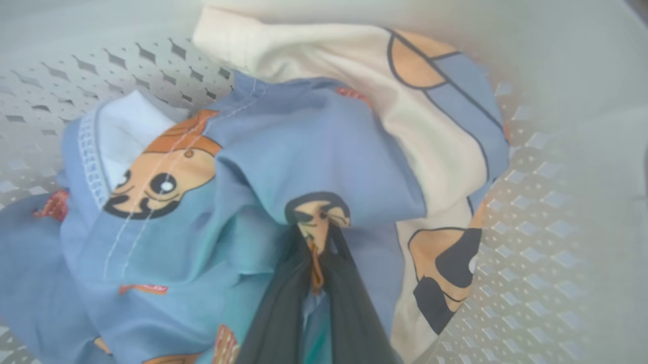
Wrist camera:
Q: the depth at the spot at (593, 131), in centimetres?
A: About 7 cm.
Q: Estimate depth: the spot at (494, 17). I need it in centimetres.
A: About 7 cm.
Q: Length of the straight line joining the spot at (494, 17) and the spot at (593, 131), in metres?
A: About 0.04 m.
